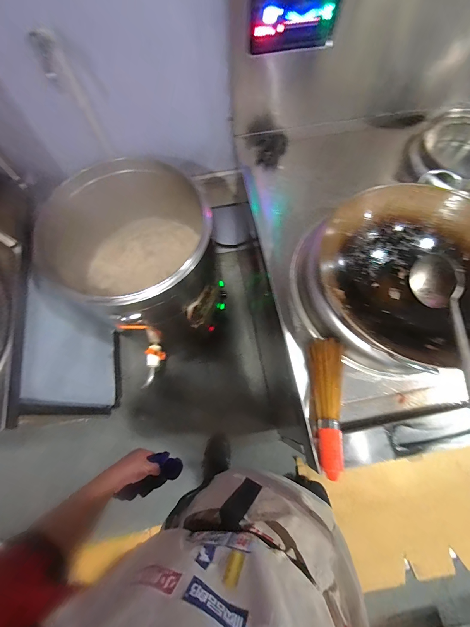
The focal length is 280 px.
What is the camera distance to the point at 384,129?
1039mm

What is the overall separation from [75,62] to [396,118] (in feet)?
3.532

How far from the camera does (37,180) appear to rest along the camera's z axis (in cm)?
94.8

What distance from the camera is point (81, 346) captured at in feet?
3.489

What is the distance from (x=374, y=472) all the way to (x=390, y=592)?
0.451 m

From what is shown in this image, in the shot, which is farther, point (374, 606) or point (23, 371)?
point (374, 606)

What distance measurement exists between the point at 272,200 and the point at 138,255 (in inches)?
22.35

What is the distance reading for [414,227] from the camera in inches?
31.25

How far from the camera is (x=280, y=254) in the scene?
1.022 meters

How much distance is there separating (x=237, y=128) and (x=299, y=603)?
3.973 feet

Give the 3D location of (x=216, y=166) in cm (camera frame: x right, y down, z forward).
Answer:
(-7.4, -60.6, 114.6)

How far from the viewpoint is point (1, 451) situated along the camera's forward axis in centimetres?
135.1

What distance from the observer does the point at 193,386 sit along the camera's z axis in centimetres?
150.7

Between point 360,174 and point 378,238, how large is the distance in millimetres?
403

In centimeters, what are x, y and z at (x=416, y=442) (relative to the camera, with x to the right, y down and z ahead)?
(39.8, 28.2, 61.0)

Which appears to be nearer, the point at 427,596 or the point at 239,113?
the point at 239,113

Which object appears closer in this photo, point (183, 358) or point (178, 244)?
point (178, 244)

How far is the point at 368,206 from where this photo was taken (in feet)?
2.439

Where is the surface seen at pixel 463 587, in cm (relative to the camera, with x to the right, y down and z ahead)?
(99.0, 118.7, 120.6)

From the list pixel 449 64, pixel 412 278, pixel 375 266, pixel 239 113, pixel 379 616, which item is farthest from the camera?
pixel 449 64

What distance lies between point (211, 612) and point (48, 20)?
1226 millimetres

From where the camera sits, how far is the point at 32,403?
2.528 feet

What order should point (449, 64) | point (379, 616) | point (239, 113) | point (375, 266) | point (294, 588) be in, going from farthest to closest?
point (449, 64) → point (379, 616) → point (239, 113) → point (375, 266) → point (294, 588)
